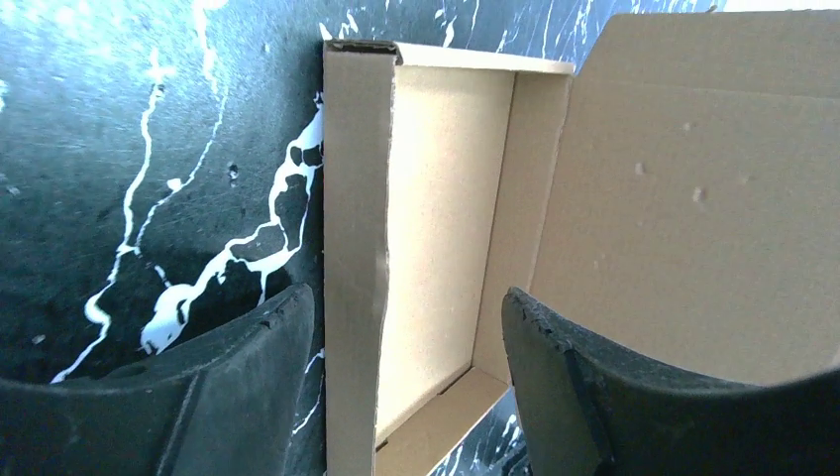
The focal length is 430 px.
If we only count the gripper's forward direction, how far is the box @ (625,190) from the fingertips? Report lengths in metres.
0.066
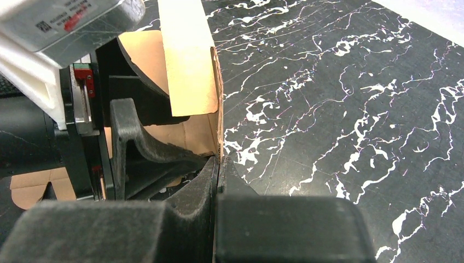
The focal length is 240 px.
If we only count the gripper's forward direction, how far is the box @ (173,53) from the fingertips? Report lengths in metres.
0.036
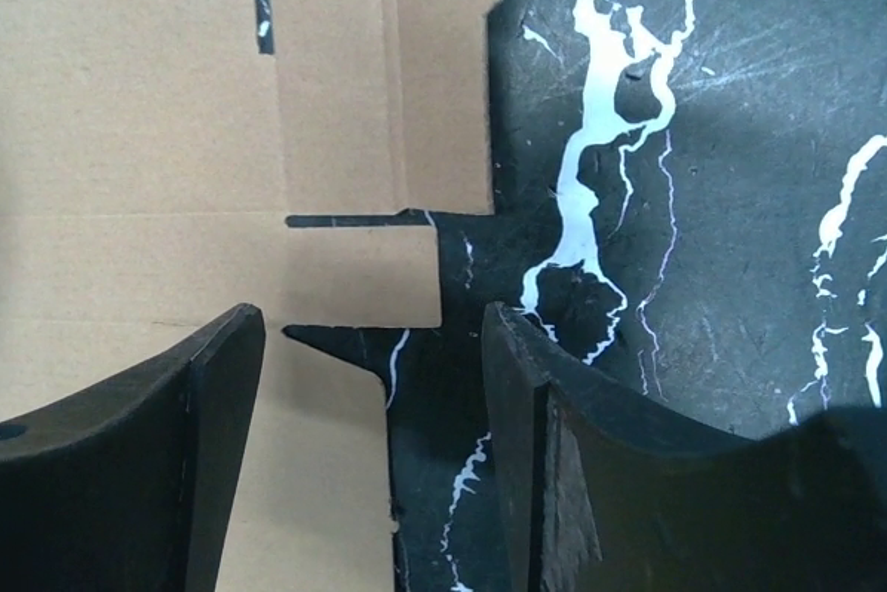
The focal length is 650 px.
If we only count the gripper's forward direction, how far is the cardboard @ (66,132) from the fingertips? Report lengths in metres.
0.058
